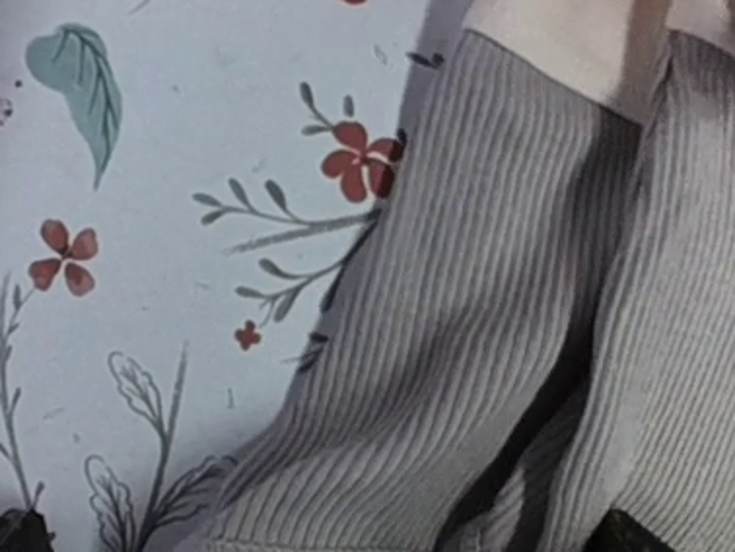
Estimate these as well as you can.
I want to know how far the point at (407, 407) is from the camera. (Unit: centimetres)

Around 9 centimetres.

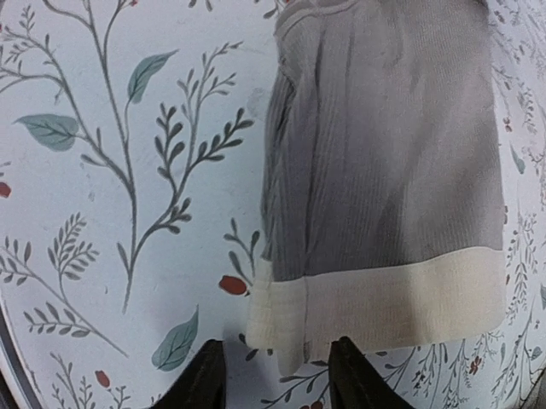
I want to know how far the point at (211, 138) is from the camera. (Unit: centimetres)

Around 11 centimetres.

